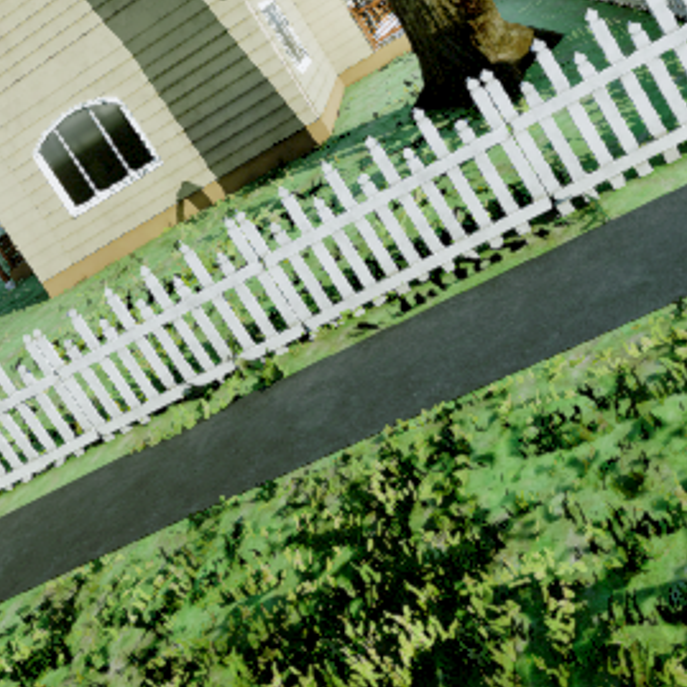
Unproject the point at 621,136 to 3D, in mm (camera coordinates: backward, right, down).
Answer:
(-5561, 1822, -1413)

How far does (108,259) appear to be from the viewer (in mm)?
14243

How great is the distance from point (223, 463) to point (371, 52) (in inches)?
541

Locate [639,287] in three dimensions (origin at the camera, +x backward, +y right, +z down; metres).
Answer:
(-4.58, 1.52, -0.35)

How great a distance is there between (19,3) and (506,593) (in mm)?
12481

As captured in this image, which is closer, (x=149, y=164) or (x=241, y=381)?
(x=241, y=381)

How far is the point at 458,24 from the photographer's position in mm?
9284

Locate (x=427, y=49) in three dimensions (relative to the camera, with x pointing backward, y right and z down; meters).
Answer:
(-9.61, 1.02, -3.58)

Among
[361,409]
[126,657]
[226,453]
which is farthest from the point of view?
[226,453]

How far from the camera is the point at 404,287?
6.13 meters

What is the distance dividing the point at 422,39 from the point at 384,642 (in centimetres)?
776

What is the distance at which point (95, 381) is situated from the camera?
6635 millimetres

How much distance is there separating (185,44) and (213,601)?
10330 mm

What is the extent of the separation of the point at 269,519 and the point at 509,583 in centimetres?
156

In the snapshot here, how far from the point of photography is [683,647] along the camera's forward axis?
285 cm

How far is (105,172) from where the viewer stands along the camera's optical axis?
1355 cm

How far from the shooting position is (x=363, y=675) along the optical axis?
11.2 feet

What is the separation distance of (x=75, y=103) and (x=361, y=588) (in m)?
11.4

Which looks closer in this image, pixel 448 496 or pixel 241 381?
pixel 448 496

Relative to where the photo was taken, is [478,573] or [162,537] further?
[162,537]

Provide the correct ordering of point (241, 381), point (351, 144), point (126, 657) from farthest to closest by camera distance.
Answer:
point (351, 144)
point (241, 381)
point (126, 657)

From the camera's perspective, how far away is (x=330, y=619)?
3.66 m

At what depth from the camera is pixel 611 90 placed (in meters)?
7.46
